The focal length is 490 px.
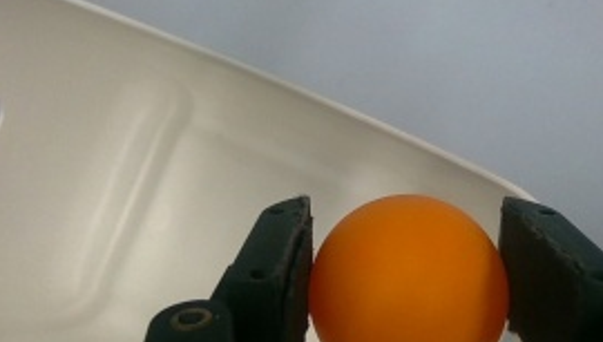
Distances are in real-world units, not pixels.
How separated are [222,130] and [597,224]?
237mm

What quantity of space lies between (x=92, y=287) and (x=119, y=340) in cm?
4.0

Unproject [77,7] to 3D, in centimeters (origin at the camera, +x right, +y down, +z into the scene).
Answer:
(-7.6, -5.6, 18.2)

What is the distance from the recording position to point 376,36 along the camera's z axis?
304 mm

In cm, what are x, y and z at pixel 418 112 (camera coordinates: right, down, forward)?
(7.3, -3.6, 29.6)

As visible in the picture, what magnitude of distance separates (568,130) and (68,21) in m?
0.262

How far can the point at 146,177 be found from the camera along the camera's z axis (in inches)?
12.98

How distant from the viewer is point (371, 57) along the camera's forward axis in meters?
0.304

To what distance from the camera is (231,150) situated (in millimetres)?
317

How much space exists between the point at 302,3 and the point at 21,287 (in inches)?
9.46

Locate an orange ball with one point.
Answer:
(409, 298)

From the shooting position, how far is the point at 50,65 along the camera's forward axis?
25.8cm

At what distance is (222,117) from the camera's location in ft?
1.046

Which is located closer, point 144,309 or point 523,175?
point 523,175

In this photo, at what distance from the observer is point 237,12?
0.327 meters

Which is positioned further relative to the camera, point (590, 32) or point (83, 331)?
point (83, 331)

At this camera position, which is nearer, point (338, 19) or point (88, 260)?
point (338, 19)

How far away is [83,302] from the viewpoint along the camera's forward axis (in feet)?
1.099

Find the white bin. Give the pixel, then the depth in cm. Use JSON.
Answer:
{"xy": [94, 186], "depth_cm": 32.7}
